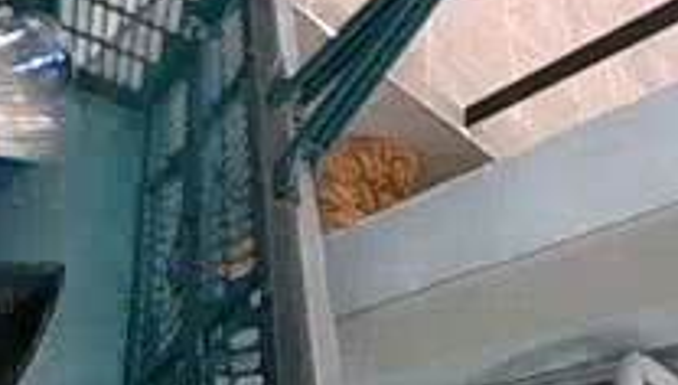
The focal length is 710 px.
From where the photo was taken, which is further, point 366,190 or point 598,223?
point 366,190

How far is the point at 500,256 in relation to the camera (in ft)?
0.748

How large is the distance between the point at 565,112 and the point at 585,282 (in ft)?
4.579

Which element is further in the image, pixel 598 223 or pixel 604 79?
pixel 604 79

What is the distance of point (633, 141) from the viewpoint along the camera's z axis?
0.211 m

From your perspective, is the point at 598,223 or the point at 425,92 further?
the point at 425,92

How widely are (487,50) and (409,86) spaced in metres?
0.353

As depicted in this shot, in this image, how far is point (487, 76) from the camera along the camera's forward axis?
1.439 meters

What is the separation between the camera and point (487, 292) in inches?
9.44

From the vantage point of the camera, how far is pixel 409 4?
24.8 centimetres

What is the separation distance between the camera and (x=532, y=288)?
23.5 cm

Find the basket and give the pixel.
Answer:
[298, 292]

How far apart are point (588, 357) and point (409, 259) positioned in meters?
0.078

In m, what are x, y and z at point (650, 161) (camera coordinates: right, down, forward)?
(0.087, -0.009, 0.204)

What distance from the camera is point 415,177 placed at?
1318 mm

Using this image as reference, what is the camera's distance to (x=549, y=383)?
286mm

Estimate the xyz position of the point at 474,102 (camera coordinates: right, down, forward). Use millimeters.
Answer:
(243, -165, 1291)

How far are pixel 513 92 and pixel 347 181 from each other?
349mm
